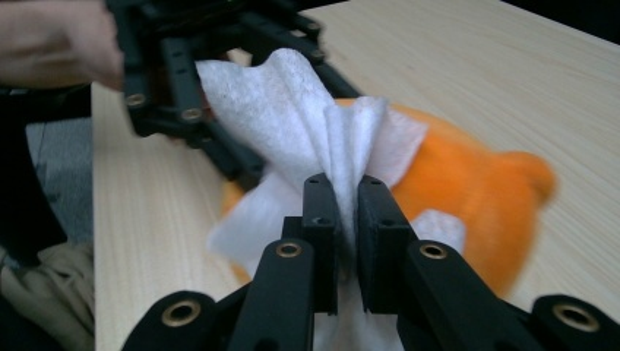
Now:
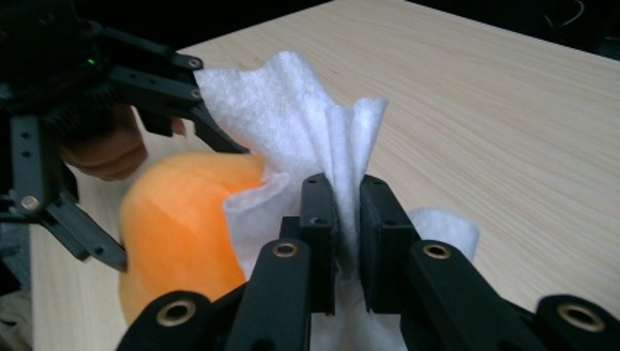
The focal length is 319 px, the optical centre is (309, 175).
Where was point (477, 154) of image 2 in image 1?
[574, 181]
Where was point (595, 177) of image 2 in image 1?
out of view
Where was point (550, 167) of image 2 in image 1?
out of view
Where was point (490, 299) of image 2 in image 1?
on the gripper
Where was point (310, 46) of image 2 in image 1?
[384, 36]
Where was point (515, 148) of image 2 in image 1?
out of view
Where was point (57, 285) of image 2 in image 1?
[122, 252]
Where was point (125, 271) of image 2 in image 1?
moved
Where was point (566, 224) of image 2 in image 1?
out of view
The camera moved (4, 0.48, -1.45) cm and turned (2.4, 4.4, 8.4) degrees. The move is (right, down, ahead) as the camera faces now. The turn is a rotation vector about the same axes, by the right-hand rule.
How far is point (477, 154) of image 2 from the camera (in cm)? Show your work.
Same point in image 1: (574, 181)
Lens distortion: small
With the camera's turn undone = (574, 181) rotated by (-2.4, -4.4, -8.4) degrees = (534, 159)
Shift in x = 534 - 477 = 57 px
Pixels from centre = 534 - 309 = 225 px
Depth = (focal length * move right - pixels from centre * move ahead) / shift = (319 * 4 - 225 * (-1.45)) / 57 = (1276 - (-326.25)) / 57 = 1602.25 / 57 = 28.1 cm
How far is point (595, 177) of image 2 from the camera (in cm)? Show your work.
Same point in image 1: out of view, so can't triangulate
Depth ~ 24.6 cm
